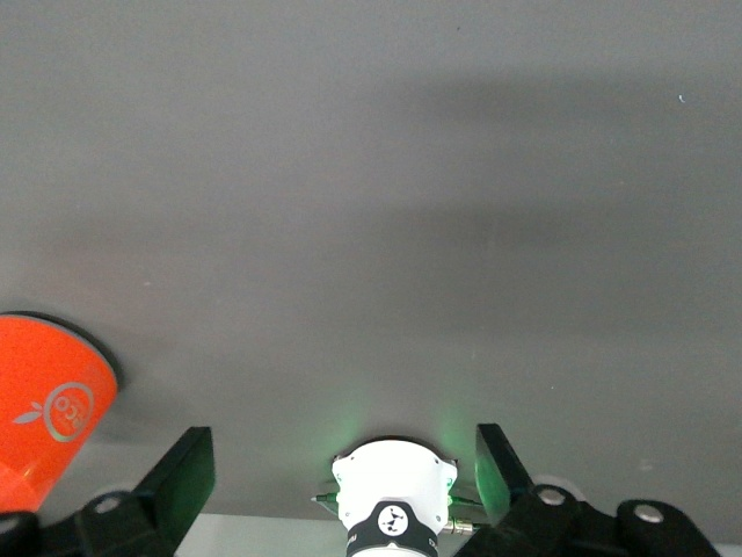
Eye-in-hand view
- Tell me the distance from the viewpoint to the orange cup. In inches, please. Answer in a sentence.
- The depth at the orange cup is 19.8in.
